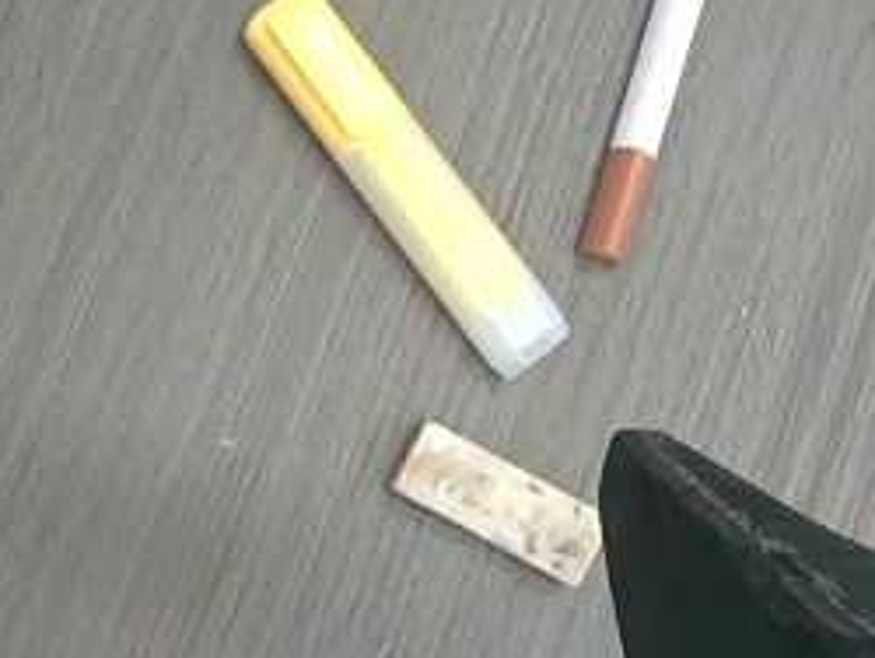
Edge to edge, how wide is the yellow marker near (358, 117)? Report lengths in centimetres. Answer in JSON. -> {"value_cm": 2.2}
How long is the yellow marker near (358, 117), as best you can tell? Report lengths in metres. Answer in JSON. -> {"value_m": 0.117}
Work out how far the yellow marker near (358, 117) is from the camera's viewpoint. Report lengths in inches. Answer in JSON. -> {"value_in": 14.1}
